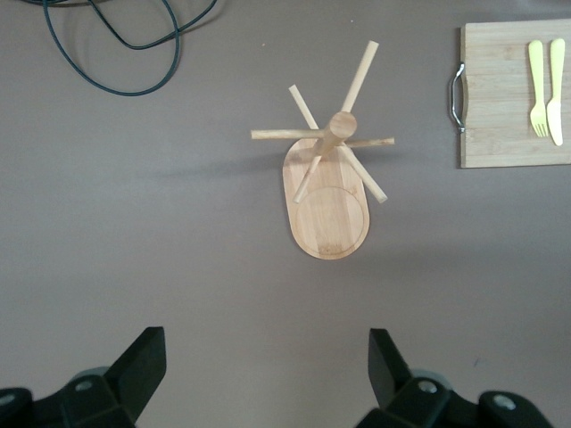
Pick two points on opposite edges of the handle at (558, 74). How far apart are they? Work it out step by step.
Actual span ≈ 9.9 cm
Endpoints: (558, 38), (558, 100)
Span in the image = 100 - 38 = 62 px
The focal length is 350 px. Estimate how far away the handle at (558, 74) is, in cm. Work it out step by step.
Distance from the camera = focal length * actual span / span in the image = 350 * 9.9 / 62 = 55.9 cm
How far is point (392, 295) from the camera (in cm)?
62.7
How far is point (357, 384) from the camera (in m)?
0.641
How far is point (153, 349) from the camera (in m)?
0.139
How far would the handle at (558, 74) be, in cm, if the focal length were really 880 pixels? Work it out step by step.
Distance from the camera = focal length * actual span / span in the image = 880 * 9.9 / 62 = 140.5 cm
